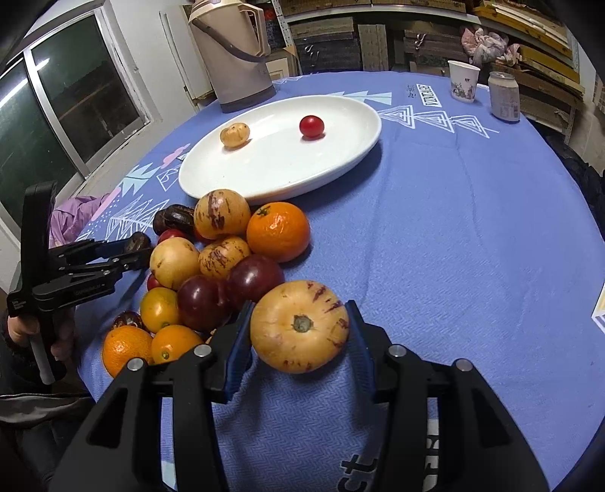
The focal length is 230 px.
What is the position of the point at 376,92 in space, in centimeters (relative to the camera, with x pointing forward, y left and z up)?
(38.4, -16.0, 32.4)

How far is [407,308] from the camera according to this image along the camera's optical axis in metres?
0.131

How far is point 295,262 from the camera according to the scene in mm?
175

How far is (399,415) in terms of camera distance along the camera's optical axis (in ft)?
0.150

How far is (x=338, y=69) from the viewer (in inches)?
43.23

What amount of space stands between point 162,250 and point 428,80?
0.684 metres

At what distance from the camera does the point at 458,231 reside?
0.153 m

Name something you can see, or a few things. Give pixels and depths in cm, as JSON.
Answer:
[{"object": "yellow purple-streaked melon fruit", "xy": [299, 326], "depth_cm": 9.8}]

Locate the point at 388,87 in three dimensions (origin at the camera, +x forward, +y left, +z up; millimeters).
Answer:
(398, -199, 360)

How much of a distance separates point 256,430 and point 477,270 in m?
0.179

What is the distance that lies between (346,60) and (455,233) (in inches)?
56.53

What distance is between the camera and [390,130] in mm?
269

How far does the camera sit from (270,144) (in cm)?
29.4

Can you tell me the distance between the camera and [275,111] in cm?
33.5

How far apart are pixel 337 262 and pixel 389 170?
0.402ft

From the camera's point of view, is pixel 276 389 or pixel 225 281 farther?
pixel 225 281

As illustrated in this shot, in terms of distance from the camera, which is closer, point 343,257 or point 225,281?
point 225,281

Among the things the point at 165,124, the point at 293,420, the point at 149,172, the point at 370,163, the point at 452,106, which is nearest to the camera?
the point at 293,420
